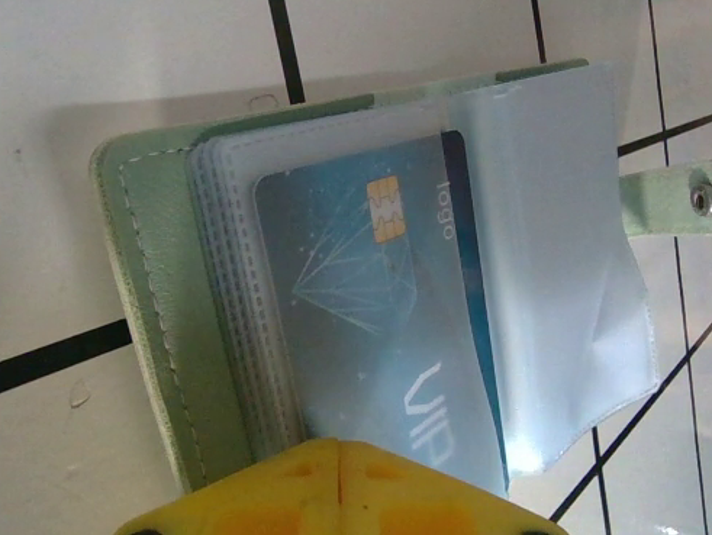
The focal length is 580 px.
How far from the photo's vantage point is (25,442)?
0.07 meters

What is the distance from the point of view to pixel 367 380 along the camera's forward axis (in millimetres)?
101

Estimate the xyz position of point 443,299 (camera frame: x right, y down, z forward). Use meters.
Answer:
(0.017, 0.006, 0.115)

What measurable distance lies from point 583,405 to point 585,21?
0.13m

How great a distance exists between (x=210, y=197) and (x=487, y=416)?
0.261 feet

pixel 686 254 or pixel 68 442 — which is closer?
pixel 68 442

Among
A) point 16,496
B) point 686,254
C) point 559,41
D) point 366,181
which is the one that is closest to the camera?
point 16,496

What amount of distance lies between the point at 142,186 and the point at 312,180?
0.086ft

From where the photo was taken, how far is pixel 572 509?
0.603ft

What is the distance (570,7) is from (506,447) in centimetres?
14.0

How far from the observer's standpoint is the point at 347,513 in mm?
69

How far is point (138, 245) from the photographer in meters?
0.08

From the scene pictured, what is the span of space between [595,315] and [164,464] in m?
0.11

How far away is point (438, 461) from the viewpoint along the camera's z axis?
0.380ft

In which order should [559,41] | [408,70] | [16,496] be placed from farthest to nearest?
1. [559,41]
2. [408,70]
3. [16,496]

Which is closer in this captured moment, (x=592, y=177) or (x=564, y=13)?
(x=592, y=177)

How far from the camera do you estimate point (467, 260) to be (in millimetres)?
121

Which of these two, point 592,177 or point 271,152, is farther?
point 592,177

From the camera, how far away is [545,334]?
0.14m

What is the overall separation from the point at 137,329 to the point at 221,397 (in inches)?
0.65

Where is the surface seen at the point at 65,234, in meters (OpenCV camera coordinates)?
(-0.040, -0.005, 0.077)

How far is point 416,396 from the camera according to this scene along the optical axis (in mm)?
110

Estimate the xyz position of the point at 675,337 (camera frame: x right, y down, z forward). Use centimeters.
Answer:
(13.7, 3.0, 25.4)
